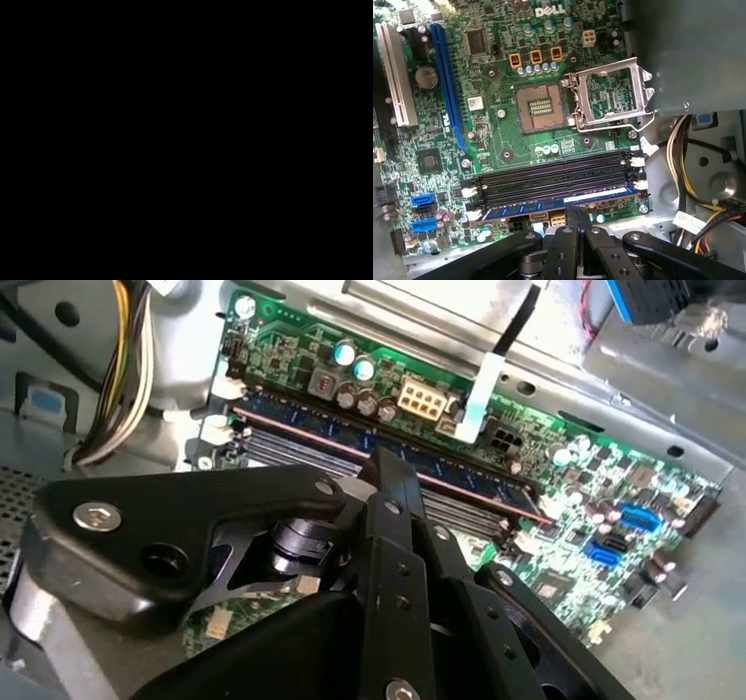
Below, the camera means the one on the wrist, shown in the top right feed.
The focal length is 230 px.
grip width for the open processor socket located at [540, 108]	40mm.
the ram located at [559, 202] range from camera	194mm.
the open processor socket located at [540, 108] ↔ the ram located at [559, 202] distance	84mm.
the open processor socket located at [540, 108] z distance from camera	210mm.
